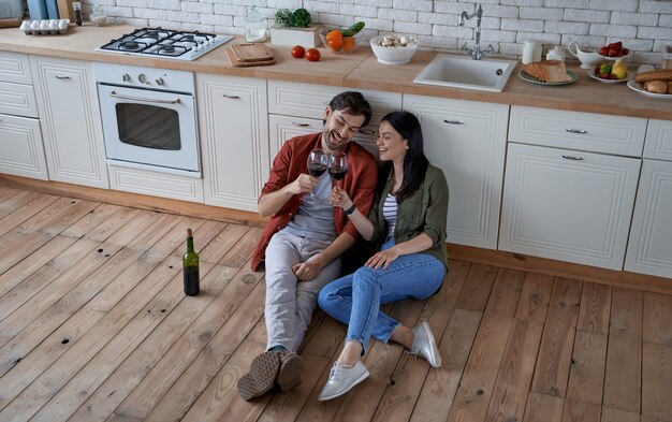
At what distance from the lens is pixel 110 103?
4480 mm

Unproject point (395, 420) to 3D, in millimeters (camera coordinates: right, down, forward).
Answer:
(221, 776, 3129)

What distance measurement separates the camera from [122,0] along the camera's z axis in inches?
196

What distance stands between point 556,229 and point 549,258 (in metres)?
0.17

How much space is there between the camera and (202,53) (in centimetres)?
436

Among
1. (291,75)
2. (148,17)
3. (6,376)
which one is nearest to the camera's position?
(6,376)

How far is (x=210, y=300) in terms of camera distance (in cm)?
388

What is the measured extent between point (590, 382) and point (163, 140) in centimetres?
249

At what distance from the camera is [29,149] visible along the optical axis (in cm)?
484

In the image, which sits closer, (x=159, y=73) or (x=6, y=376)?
(x=6, y=376)

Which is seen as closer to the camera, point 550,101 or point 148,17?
point 550,101

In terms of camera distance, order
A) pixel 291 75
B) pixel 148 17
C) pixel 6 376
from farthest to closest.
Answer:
1. pixel 148 17
2. pixel 291 75
3. pixel 6 376

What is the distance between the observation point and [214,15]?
482 cm

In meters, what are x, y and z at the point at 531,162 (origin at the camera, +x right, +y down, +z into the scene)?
(0.90, -0.22, 3.86)

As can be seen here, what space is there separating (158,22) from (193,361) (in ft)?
7.69

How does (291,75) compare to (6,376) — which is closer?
(6,376)

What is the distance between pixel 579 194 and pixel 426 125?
0.77 meters

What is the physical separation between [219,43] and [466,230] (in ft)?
5.48

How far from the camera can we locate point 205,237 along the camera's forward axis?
447 cm

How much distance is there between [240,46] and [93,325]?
5.33 feet

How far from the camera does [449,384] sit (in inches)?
131

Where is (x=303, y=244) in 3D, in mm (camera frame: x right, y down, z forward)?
(-151, 153, 3887)

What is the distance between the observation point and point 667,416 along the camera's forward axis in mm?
3152
